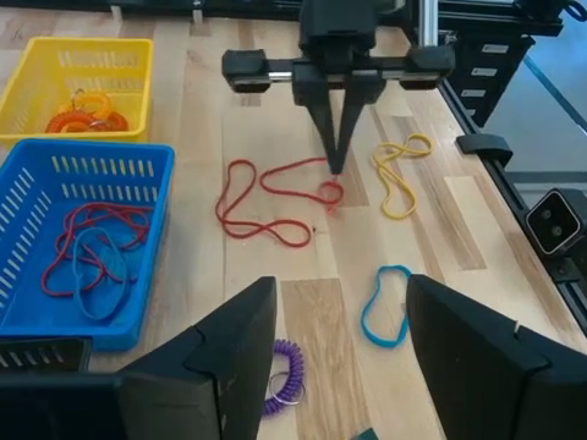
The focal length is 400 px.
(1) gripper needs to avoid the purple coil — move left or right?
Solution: right
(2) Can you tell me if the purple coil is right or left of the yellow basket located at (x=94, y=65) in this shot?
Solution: right
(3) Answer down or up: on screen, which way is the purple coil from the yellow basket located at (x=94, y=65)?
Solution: down
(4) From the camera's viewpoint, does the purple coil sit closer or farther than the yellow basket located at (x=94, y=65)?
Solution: closer
